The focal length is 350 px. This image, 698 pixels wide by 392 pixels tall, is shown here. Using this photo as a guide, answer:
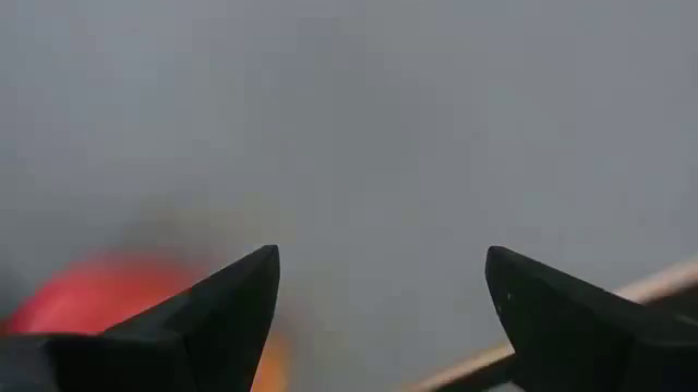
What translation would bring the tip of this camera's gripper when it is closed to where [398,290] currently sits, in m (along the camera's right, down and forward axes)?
(0.013, 0.027, 0.068)

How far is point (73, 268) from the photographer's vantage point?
0.17 meters

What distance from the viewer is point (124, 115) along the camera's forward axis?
14.0 cm

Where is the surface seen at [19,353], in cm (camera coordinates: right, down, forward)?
(-3.3, 1.5, 3.5)

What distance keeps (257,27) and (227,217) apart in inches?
3.16

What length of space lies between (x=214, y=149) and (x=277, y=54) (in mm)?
47

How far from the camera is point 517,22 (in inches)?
4.98

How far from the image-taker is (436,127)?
0.468 feet

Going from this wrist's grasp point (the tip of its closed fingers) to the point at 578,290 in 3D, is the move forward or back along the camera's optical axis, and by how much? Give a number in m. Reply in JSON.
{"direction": "back", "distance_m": 0.035}

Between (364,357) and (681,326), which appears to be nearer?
(681,326)

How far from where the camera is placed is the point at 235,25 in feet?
0.41

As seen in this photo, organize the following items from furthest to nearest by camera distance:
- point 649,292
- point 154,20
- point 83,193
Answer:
point 649,292 → point 83,193 → point 154,20

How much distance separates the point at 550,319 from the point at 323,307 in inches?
4.86

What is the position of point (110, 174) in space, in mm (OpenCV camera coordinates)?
(-103, -10, 150)

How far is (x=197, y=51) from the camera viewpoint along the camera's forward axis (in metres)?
0.13

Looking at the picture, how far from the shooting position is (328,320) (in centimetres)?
18.6

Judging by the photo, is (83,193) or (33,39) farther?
(83,193)

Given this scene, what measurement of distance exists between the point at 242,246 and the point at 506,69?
0.14 metres

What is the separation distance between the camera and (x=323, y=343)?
0.19m

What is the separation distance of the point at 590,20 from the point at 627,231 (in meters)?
0.10

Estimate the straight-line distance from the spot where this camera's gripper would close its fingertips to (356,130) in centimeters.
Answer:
5.8

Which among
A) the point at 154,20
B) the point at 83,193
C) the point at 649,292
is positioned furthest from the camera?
the point at 649,292

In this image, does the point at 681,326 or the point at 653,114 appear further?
the point at 653,114

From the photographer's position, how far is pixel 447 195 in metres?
0.16

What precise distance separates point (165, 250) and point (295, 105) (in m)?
0.09

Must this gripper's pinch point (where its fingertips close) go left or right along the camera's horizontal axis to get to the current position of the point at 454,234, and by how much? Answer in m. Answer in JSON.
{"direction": "right", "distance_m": 0.037}

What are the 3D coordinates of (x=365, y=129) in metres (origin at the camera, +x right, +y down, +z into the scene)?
(0.006, -0.028, 0.143)
